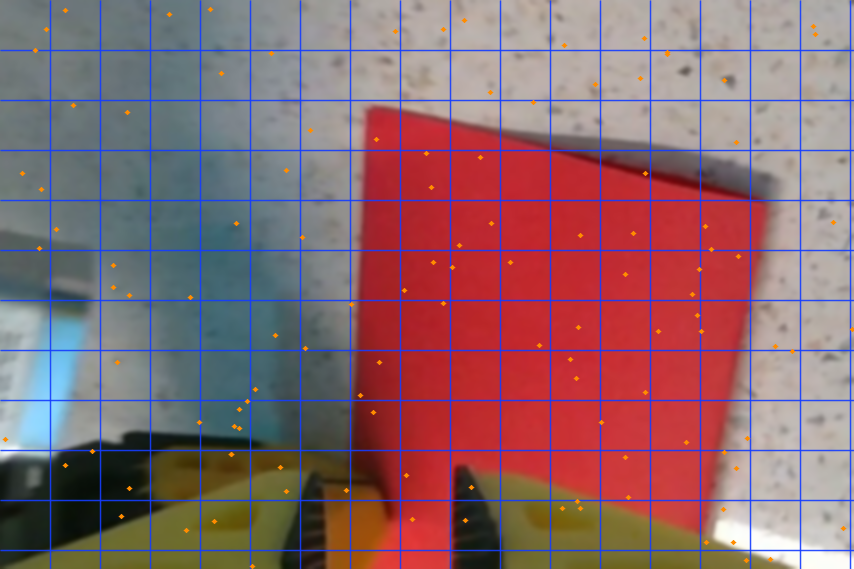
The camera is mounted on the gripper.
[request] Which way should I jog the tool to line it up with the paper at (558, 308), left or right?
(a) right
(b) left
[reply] (a) right
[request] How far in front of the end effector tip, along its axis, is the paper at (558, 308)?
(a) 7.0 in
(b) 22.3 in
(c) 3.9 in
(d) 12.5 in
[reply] (c) 3.9 in
